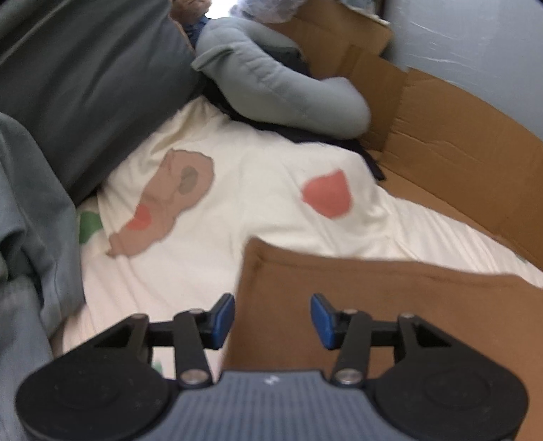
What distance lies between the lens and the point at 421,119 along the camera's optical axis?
1.312ft

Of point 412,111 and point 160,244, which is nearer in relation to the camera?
point 160,244

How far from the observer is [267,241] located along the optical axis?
24.3 cm

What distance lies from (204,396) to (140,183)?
0.886 feet

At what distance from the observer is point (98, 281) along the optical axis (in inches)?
7.61

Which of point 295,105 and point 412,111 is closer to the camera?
point 295,105

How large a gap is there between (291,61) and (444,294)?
0.406 metres

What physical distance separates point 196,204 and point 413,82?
16.54 inches

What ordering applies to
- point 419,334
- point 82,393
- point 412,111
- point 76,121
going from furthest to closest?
point 412,111
point 76,121
point 419,334
point 82,393

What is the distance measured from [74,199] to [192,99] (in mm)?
203

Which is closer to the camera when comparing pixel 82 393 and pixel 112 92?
pixel 82 393

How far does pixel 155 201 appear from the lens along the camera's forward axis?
0.863 ft

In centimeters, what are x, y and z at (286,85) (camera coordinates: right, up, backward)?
(1.8, 16.5, -28.8)

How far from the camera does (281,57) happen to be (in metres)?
0.373

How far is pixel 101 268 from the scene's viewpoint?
0.205 meters

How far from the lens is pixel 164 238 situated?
0.247 m

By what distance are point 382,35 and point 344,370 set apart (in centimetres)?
50.0

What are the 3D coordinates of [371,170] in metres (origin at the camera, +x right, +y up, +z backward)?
(0.159, 0.081, -0.388)

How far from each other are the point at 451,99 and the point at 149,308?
0.526 m

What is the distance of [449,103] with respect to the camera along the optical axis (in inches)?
13.69

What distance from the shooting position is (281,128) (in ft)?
1.103

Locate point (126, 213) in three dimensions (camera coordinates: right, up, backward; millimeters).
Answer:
(-165, 11, -266)

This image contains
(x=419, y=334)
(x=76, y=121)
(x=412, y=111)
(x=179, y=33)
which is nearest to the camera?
(x=419, y=334)
